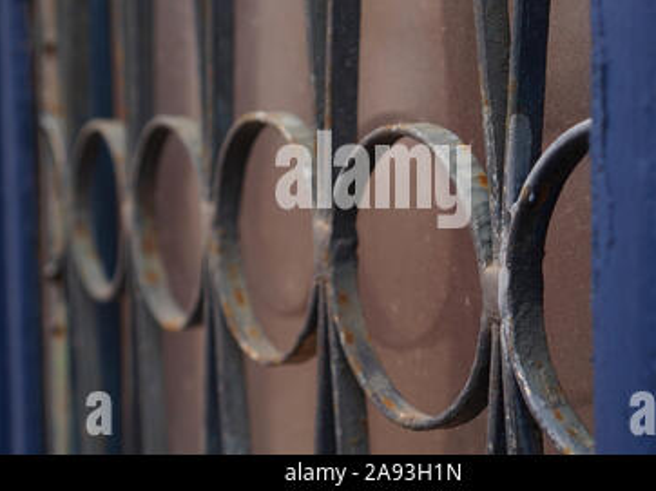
**Question:** Which is more close to camera, the spot at pixel column 530, row 252 or the spot at pixel column 294, row 77?
**Answer:** the spot at pixel column 530, row 252

**Question:** need distance the oval metal ring @ column 533, row 292 to the spot at pixel column 530, row 252
In centimetres, please.
**Answer:** ~1.5 centimetres

**Question:** whats closer to the camera the spot at pixel column 640, row 296 or the spot at pixel column 519, row 269
**Answer:** the spot at pixel column 640, row 296

**Question:** Tell me the distance from the viewpoint to the oval metal ring @ column 533, row 292. In centimetres, please.
**Answer:** ~60.8 centimetres

**Question:** Between the spot at pixel column 519, row 269 and the spot at pixel column 294, row 77, what's the distance? In centimetres, please.
**Answer:** ~24.5 centimetres

